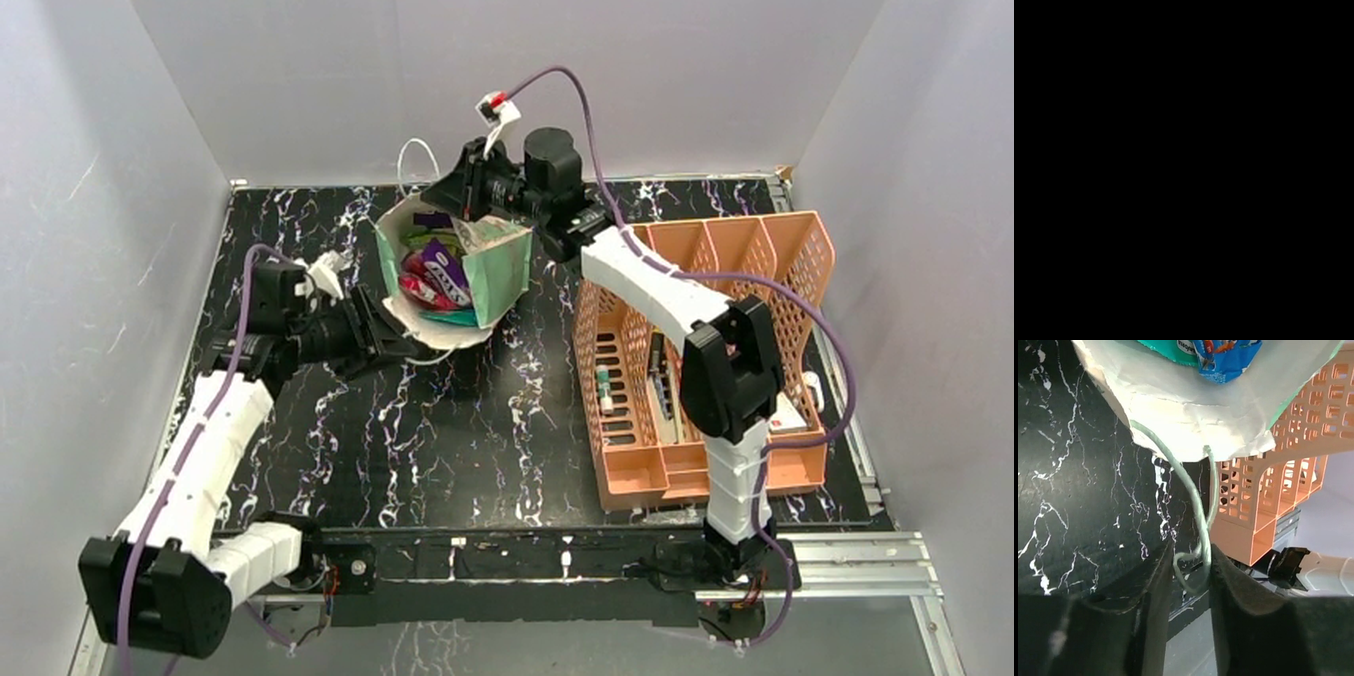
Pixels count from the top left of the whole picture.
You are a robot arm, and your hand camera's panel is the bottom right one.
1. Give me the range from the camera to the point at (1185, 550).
0.461 m
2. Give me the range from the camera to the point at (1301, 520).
0.849 m
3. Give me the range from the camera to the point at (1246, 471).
0.411 m
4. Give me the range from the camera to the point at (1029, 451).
0.244 m
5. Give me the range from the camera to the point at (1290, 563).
0.562 m
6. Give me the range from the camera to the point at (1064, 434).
0.262 m
